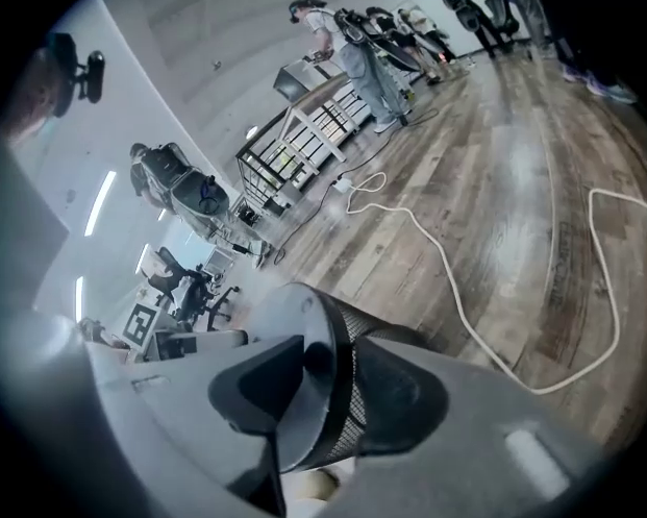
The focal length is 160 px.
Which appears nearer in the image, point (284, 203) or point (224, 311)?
point (224, 311)

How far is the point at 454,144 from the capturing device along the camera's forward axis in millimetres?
464

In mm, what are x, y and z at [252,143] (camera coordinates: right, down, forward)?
(-991, -1604, 1801)

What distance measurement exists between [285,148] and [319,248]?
209.3 cm

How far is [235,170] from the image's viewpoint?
463.1 centimetres

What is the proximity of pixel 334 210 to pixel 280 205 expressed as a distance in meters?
1.641

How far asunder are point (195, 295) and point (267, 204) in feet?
5.196

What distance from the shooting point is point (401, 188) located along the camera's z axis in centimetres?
57.7

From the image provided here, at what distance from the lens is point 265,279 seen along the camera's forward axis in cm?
116.3

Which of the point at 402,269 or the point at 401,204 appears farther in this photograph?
the point at 401,204

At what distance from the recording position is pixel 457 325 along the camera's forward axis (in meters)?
0.227

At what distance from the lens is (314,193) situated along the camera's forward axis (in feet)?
5.142

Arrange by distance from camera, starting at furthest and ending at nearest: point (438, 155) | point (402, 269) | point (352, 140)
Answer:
point (352, 140), point (438, 155), point (402, 269)

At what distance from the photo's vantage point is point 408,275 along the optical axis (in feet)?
1.199

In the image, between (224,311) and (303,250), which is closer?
(303,250)

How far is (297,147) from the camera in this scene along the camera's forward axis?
2.118 metres

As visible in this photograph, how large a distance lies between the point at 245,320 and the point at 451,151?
1.508 meters

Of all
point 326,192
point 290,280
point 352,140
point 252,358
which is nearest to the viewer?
point 252,358

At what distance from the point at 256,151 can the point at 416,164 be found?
87.83 inches

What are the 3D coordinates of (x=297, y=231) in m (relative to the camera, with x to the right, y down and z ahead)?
(-0.205, -0.213, 1.220)

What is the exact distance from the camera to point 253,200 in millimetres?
3638

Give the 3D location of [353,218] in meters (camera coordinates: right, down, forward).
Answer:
(0.141, -0.191, 0.716)

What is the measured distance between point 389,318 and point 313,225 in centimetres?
82.0
